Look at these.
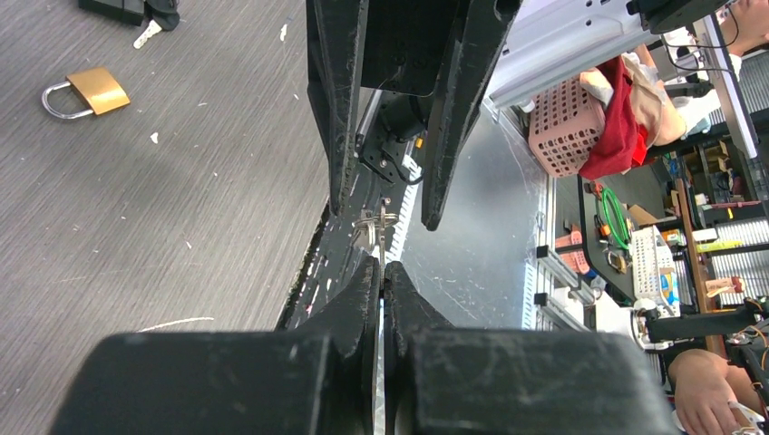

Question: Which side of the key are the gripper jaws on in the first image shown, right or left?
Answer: right

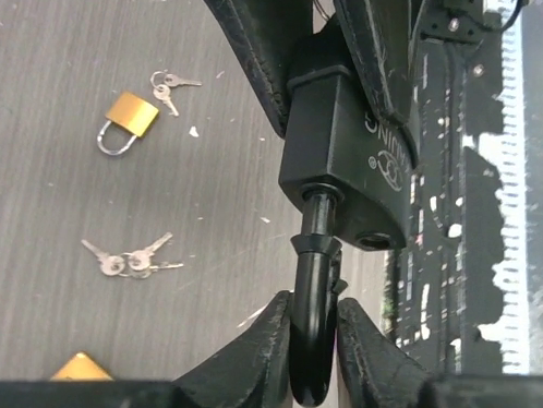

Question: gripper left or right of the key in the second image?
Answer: right

